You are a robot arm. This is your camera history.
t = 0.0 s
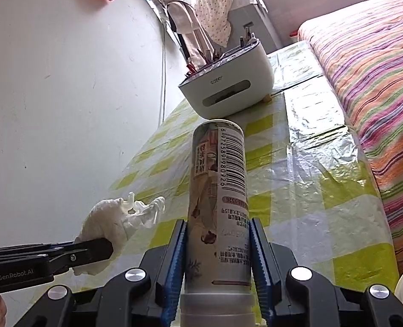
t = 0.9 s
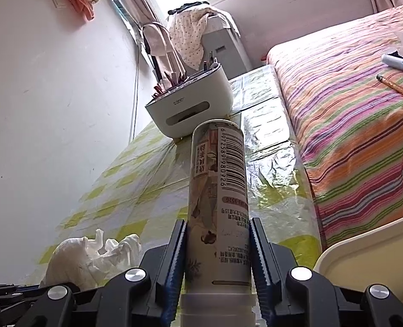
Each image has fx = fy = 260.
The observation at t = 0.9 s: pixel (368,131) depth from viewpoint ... 28.6 centimetres
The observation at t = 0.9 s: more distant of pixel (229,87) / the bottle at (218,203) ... pixel (229,87)
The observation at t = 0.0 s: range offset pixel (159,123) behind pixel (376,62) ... 89.5 centimetres
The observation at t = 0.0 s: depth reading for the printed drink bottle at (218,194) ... 11.4 centimetres
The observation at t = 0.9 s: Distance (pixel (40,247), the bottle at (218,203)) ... 81.2 centimetres
